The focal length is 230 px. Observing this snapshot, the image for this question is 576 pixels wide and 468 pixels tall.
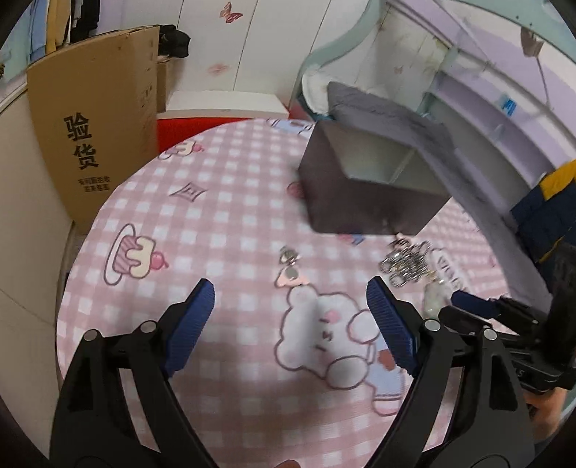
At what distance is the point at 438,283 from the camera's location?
0.675 feet

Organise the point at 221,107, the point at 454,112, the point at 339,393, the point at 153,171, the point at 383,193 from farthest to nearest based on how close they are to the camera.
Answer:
the point at 454,112 → the point at 221,107 → the point at 153,171 → the point at 383,193 → the point at 339,393

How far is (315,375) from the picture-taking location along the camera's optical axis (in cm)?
12.7

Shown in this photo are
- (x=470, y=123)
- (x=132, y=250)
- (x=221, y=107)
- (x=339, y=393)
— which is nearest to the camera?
(x=339, y=393)

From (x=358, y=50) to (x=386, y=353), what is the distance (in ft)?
5.211

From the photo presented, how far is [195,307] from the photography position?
0.089 meters

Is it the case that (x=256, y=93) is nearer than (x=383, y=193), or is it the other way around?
(x=383, y=193)

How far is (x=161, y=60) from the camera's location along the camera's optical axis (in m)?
0.622

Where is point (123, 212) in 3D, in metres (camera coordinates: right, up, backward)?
(-0.141, 0.016, -0.156)

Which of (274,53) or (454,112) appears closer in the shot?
(274,53)

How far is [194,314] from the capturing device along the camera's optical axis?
8.8 cm

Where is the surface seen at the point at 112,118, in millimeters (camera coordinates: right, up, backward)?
(-527, 332, -456)

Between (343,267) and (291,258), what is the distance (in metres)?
0.046

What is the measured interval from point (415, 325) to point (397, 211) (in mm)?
143

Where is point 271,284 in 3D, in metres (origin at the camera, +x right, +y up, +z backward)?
(-0.012, -0.037, -0.161)

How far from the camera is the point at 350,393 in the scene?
0.122 metres

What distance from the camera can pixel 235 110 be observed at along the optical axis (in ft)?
3.150

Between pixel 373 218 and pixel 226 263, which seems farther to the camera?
pixel 373 218

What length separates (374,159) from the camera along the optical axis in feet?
0.836

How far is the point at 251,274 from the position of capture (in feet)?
0.530

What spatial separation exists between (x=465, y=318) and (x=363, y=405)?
0.349 feet

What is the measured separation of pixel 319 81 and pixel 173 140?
881mm

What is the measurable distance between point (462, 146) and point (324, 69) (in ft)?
3.906
